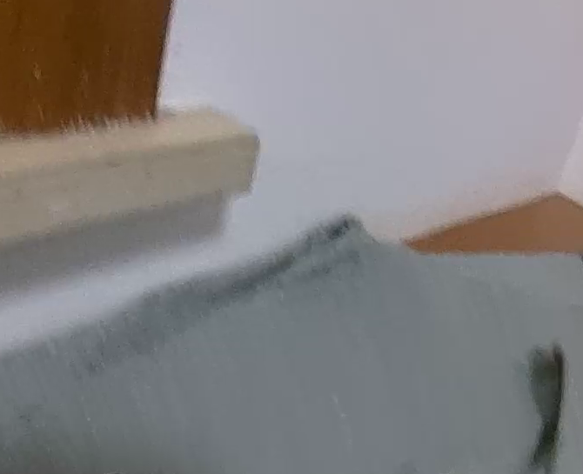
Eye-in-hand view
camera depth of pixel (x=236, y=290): 346 millimetres.
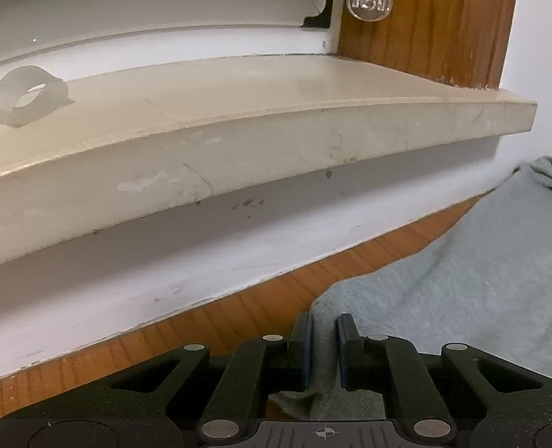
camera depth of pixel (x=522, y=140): 336 millimetres.
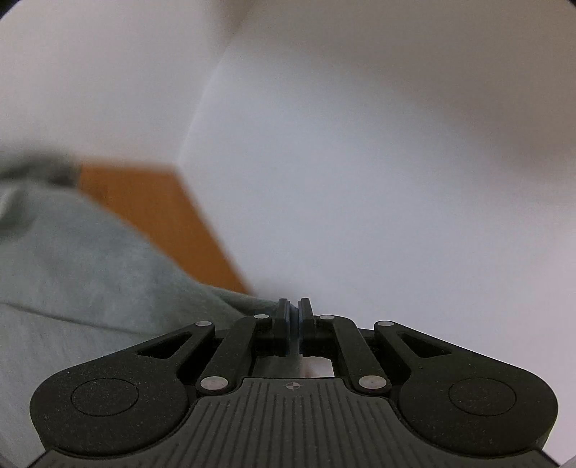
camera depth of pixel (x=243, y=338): 76 millimetres.
